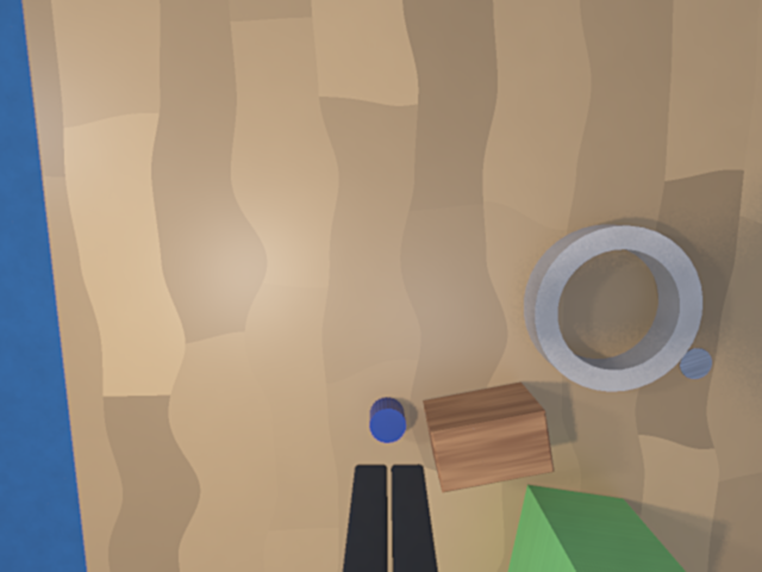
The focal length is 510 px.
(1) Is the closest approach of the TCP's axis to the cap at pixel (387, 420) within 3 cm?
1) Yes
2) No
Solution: 2) No
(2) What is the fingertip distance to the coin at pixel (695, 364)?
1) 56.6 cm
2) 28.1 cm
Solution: 2) 28.1 cm
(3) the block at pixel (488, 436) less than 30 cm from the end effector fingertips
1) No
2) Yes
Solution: 2) Yes
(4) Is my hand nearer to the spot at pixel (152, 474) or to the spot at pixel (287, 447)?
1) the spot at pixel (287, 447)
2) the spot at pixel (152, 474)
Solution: 1) the spot at pixel (287, 447)
